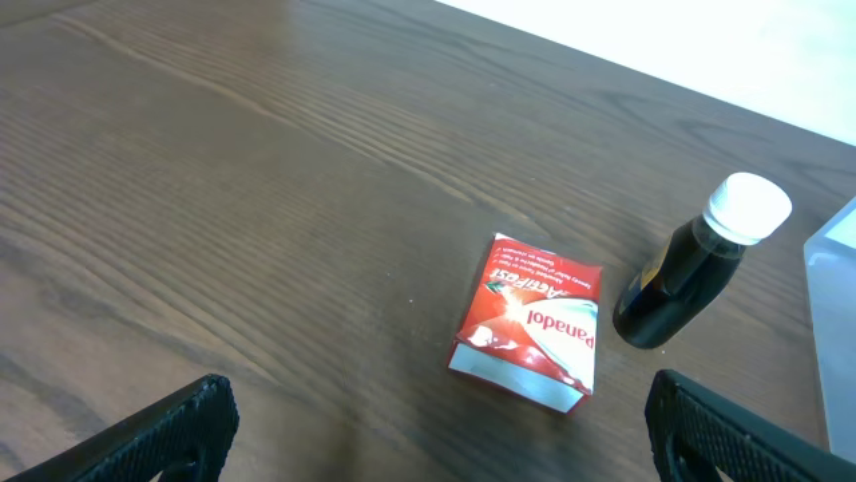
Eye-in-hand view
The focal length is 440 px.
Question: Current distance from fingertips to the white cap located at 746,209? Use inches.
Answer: 7.2 inches

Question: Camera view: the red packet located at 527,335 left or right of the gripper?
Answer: right

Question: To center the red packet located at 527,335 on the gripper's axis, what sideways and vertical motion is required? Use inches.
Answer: right: 2.0 inches and down: 2.7 inches

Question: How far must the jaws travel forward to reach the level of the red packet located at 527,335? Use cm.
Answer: 10.7 centimeters

